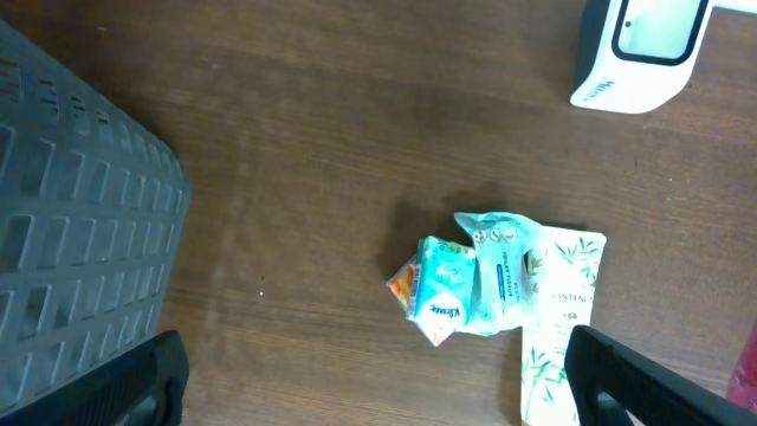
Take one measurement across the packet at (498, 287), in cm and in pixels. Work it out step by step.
Actual size: about 10.9 cm
Edges: (497, 212), (500, 329)
Apparent size = sqrt((500 - 497)^2 + (329 - 212)^2) = 117 px
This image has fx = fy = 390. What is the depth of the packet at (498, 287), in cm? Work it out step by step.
Depth = focal length * actual size / apparent size = 390 * 10.9 / 117 = 36.3 cm
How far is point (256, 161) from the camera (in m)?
0.394
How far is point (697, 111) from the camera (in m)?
0.409
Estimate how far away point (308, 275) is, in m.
0.386
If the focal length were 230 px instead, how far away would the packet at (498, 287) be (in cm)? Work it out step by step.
Depth = focal length * actual size / apparent size = 230 * 10.9 / 117 = 21.4 cm
